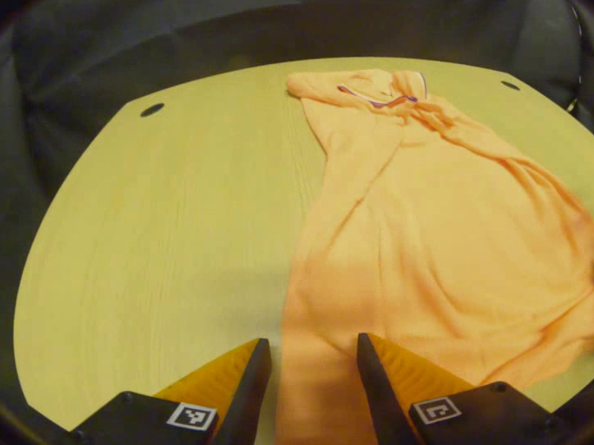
which one is more distant the orange polo shirt near x=439, y=254 or the spot at pixel x=337, y=207 Answer: The spot at pixel x=337, y=207.
Compute the depth of the spot at pixel x=445, y=234 in camera coordinates. Answer in m. Answer: 0.191 m.
Which is farther out, the spot at pixel x=393, y=192 or the spot at pixel x=361, y=257? Answer: The spot at pixel x=393, y=192.
Need the farther of the spot at pixel x=145, y=212 and the spot at pixel x=132, y=300 from the camera. Answer: The spot at pixel x=145, y=212.
